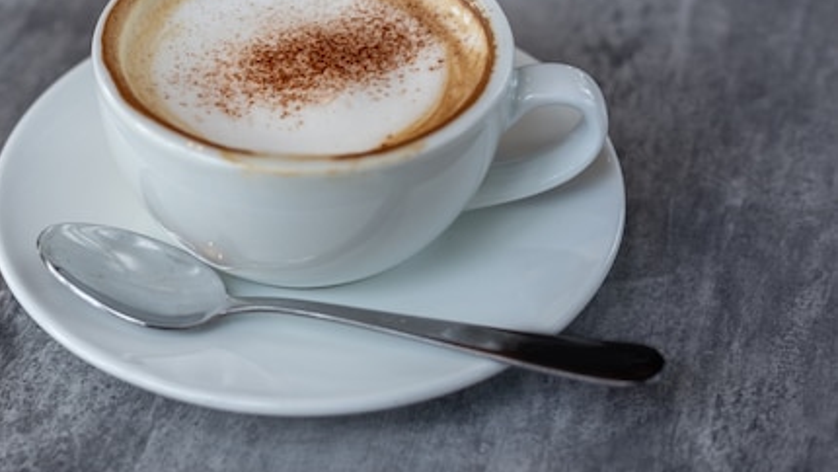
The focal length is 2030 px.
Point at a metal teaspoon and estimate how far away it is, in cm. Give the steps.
Position in the image: (201, 301)
Opposite edges: (43, 260), (657, 371)
Apparent size = sqrt((657 - 43)^2 + (371 - 260)^2) = 624 px
Actual size: about 14.2 cm
Depth = focal length * actual size / apparent size = 2030 * 14.2 / 624 = 46.2 cm
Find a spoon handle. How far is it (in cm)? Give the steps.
Position in the image: (486, 340)
Opposite edges: (232, 301), (661, 367)
Apparent size = sqrt((661 - 232)^2 + (367 - 301)^2) = 434 px
Actual size: about 9.4 cm
Depth = focal length * actual size / apparent size = 2030 * 9.4 / 434 = 44.0 cm
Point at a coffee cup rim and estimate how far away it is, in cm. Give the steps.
Position in the image: (318, 162)
Opposite edges: (100, 92), (513, 61)
Apparent size = sqrt((513 - 100)^2 + (92 - 61)^2) = 414 px
Actual size: about 9.2 cm
Depth = focal length * actual size / apparent size = 2030 * 9.2 / 414 = 45.1 cm
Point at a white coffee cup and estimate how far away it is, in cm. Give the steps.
Position in the image: (326, 178)
Opposite edges: (96, 80), (603, 131)
Apparent size = sqrt((603 - 96)^2 + (131 - 80)^2) = 510 px
Actual size: about 11.6 cm
Depth = focal length * actual size / apparent size = 2030 * 11.6 / 510 = 46.2 cm
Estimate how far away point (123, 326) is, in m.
0.457
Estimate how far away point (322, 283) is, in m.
0.468
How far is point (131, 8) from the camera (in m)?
0.496
